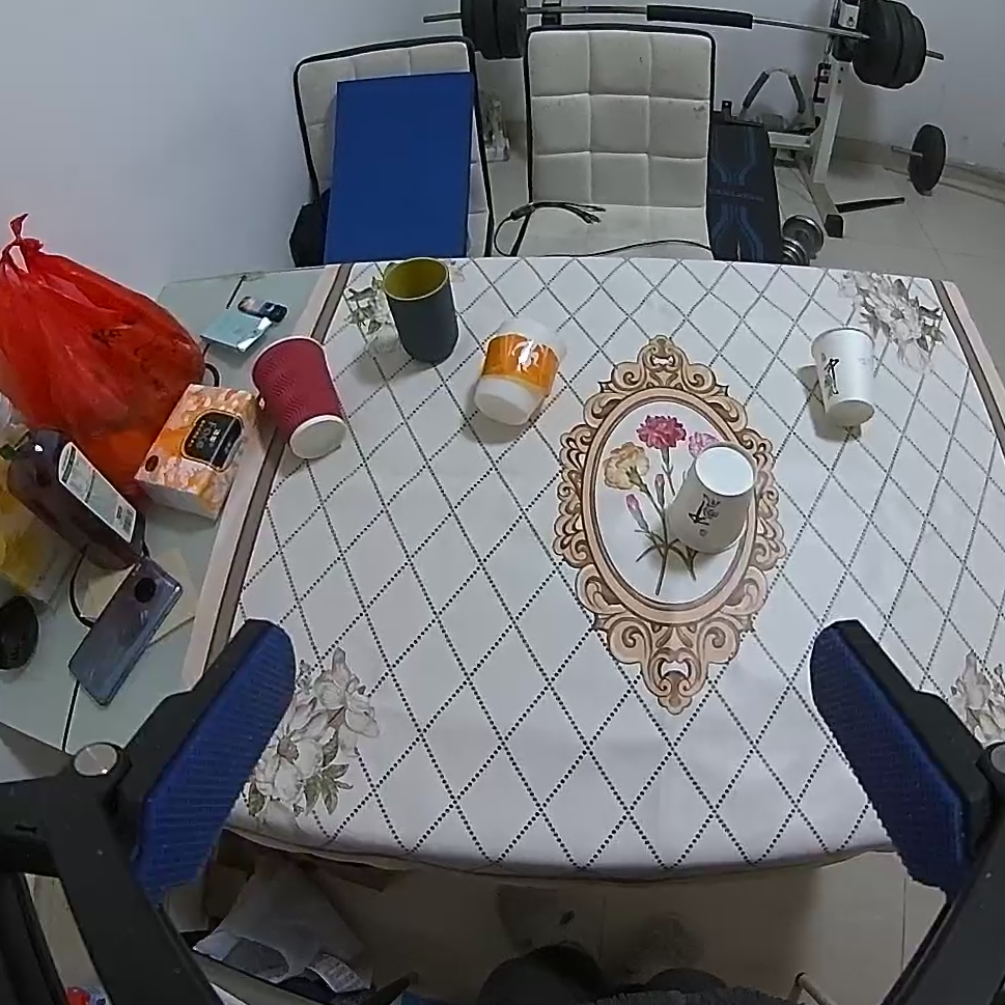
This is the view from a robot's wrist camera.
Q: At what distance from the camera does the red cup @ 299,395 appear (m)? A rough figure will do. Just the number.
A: 0.61
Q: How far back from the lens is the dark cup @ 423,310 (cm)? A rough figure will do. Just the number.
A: 65
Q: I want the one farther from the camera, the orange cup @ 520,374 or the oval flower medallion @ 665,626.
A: orange cup
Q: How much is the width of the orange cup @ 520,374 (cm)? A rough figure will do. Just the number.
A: 7
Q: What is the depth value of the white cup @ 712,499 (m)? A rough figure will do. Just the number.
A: 0.51
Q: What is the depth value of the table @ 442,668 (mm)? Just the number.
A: 510
